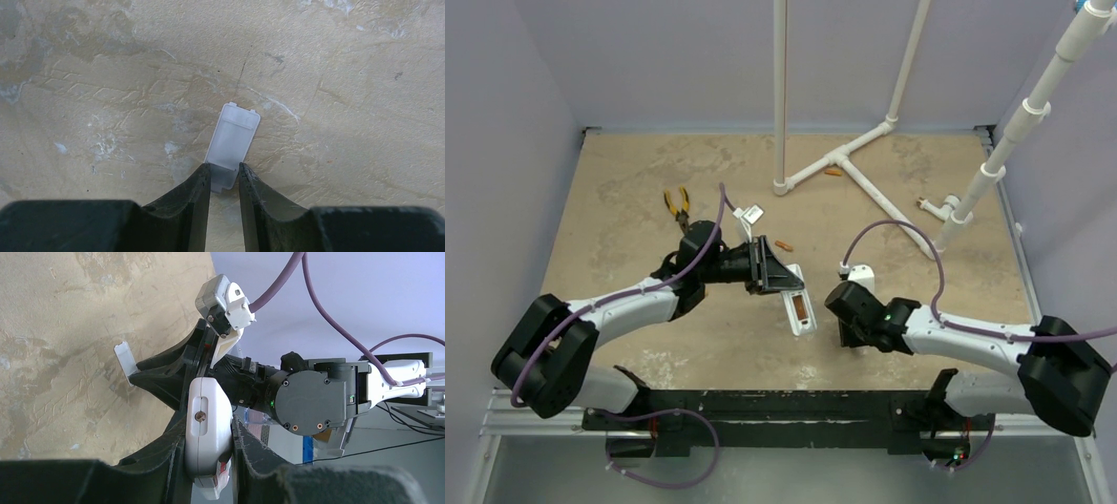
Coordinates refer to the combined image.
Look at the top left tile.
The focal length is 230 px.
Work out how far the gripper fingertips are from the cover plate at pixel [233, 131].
The fingertips are 2.5 centimeters from the cover plate at pixel [233, 131].
